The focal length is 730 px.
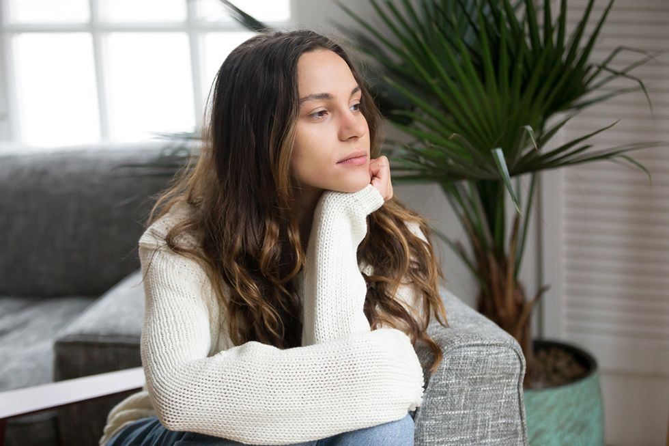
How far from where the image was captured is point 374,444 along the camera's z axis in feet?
3.47

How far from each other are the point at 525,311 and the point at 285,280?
71cm

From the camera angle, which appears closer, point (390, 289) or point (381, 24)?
point (390, 289)

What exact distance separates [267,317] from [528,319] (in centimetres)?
77

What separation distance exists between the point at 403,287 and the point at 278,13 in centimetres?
159

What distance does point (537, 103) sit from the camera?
1.35m

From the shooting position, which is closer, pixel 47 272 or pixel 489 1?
pixel 489 1

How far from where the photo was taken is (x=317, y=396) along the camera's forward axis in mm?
1051

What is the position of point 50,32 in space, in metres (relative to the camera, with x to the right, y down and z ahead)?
(-1.10, -0.74, 2.80)

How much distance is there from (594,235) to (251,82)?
1225 mm

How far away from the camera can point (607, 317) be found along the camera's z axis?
6.75 ft

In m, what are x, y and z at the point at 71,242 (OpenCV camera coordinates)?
(-0.85, 0.06, 2.34)

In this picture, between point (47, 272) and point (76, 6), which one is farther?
point (76, 6)

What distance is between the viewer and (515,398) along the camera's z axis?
1.21 m

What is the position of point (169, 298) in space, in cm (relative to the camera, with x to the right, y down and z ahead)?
(-26, 12, 116)

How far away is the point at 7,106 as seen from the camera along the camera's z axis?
289 centimetres

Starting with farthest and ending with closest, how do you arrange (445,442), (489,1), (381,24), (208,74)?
(208,74) → (381,24) → (489,1) → (445,442)

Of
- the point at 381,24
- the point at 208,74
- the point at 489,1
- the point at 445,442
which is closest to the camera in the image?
the point at 445,442

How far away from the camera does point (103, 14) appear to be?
277 cm

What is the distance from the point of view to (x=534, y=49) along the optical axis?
144cm

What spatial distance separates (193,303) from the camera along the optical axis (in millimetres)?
1178

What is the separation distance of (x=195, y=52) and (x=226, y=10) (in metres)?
1.00

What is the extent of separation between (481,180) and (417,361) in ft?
2.10
